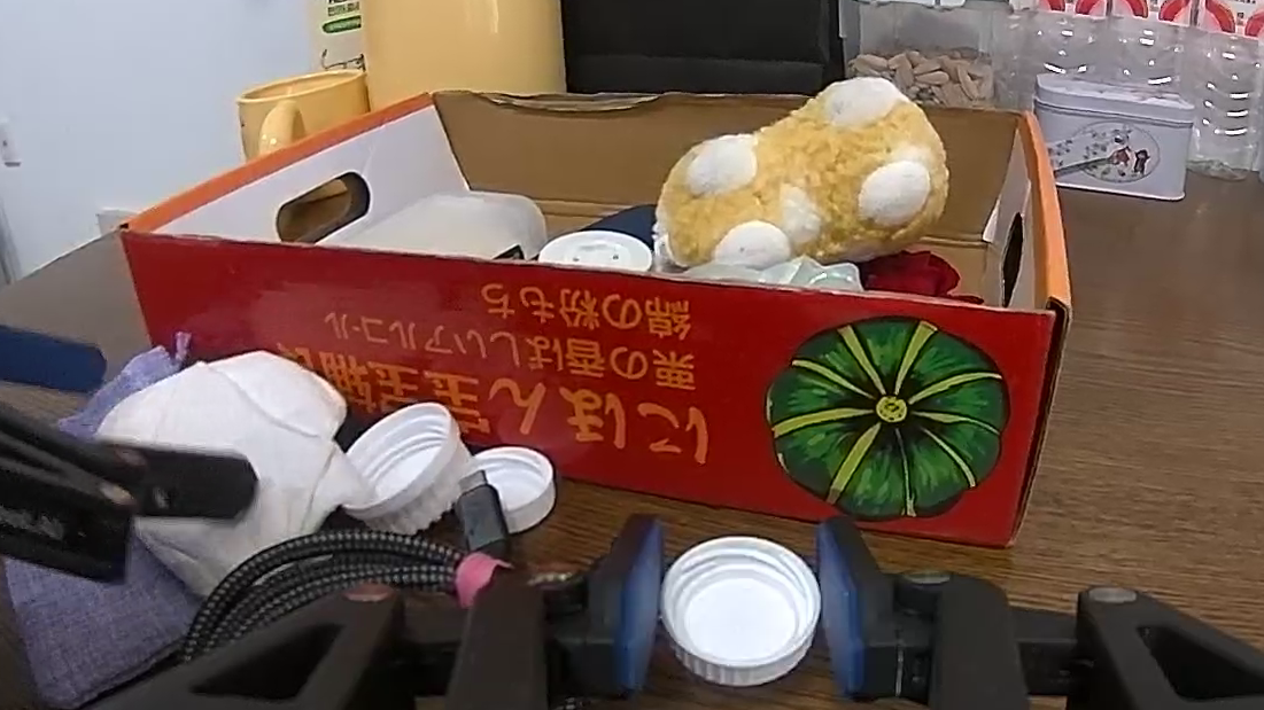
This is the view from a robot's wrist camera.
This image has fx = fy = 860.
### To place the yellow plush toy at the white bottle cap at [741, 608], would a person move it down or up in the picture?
down

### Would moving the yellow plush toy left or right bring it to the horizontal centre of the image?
left

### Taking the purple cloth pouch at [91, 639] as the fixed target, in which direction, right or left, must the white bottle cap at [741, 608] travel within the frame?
left

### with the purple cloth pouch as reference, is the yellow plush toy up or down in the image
up

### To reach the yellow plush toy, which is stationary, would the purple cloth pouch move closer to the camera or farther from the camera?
farther

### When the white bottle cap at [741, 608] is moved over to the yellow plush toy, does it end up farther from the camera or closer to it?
farther

